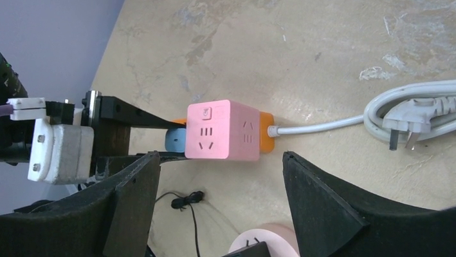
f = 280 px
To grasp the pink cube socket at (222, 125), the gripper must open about 7.8 centimeters.
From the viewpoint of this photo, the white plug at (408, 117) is 21.9 centimeters away.
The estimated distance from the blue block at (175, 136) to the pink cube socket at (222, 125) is 8.0 centimeters.
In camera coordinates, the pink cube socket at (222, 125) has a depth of 27.6 centimeters.
